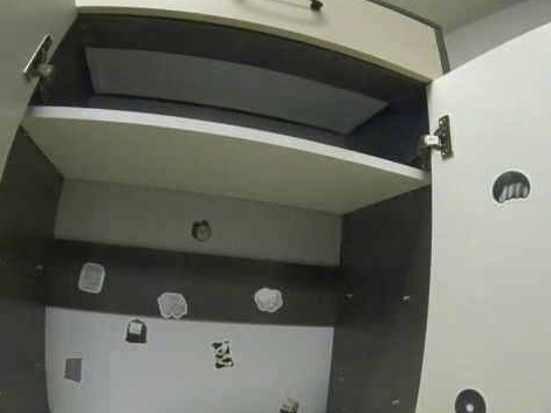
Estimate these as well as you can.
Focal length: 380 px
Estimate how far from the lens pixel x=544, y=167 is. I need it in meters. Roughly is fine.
I'd estimate 0.27 meters.
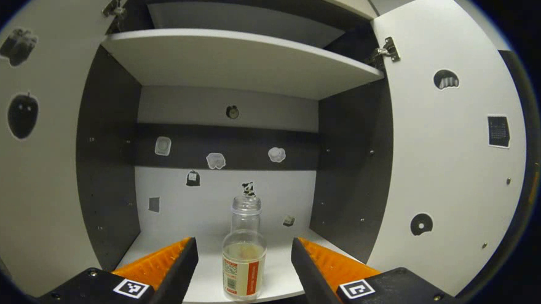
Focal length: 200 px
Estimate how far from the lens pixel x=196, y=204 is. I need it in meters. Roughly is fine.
I'd estimate 0.44 meters.
